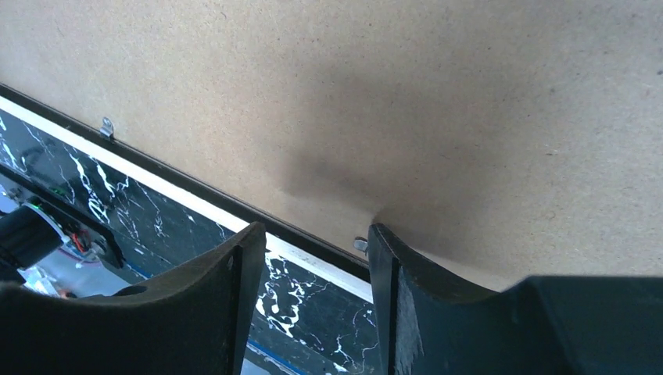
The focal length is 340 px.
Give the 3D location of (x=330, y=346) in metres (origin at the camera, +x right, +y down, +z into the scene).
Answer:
(-0.001, 0.126, 0.274)

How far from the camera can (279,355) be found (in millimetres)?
345

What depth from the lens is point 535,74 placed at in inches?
3.53

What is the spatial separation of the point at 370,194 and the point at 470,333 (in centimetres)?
9.4

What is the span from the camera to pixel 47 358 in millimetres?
38

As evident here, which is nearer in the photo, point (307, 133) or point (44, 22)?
point (307, 133)

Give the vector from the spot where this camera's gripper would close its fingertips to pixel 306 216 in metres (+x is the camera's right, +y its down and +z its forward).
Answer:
(-0.005, -0.005, 0.020)

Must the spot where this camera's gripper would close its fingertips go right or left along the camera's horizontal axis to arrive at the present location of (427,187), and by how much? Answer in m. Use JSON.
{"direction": "right", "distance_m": 0.043}

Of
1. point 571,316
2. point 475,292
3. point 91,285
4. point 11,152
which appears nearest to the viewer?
point 571,316

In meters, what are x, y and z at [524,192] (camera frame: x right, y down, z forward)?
(0.063, 0.001, 0.110)

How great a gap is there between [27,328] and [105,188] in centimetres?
30.9

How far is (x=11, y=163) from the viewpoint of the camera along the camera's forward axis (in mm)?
378

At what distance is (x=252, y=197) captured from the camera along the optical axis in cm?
18.1

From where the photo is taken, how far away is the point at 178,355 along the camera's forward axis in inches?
2.51

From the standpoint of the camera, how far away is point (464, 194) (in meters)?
0.120

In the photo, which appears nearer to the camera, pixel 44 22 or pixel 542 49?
pixel 542 49

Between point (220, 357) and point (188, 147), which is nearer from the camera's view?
point (220, 357)

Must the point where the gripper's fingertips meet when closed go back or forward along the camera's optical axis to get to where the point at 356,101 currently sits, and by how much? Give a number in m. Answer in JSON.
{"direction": "back", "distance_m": 0.031}

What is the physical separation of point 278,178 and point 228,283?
0.075 m

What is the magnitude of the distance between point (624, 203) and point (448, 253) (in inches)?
2.38

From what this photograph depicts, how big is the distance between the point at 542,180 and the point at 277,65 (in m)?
0.098

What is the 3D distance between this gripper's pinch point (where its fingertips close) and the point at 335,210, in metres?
0.015

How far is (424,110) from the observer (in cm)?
10.9

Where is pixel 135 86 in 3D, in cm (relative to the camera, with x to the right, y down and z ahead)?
(-10.0, -5.3, 17.1)

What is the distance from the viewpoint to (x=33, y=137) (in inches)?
12.02

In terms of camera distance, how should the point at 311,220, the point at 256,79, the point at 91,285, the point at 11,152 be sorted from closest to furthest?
the point at 256,79, the point at 311,220, the point at 11,152, the point at 91,285

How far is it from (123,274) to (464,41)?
482 millimetres
